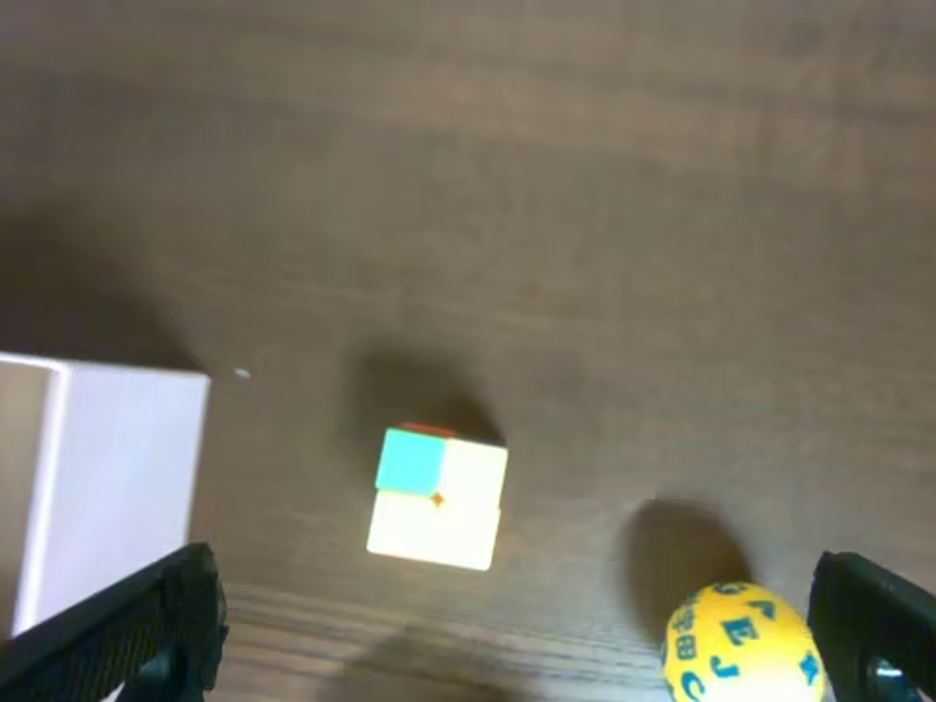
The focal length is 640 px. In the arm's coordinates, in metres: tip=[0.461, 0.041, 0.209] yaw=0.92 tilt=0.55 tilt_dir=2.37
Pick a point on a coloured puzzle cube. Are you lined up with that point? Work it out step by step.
Coloured puzzle cube: at (441, 468)
Spot straight below the gripper: (496, 479)
Gap right in the image ~ -0.022 m
Gap up in the image ~ 0.004 m
Image right, in the arm's axes = (cos(yaw), sin(yaw)) = (cos(0.92), sin(0.92)) = (0.606, 0.796)
Image up, in the arm's axes = (-sin(yaw), cos(yaw)) = (-0.796, 0.606)
Move = gap right * image right + gap up * image up = -0.022 * (0.606, 0.796) + 0.004 * (-0.796, 0.606) = (-0.017, -0.015) m
Goal = tip + move = (0.461, 0.041) + (-0.017, -0.015) = (0.444, 0.026) m
Length of the move = sqrt((-0.017)**2 + (-0.015)**2) = 0.023 m
Lined up (within 0.02 m)? 0.023 >= 0.02, so no
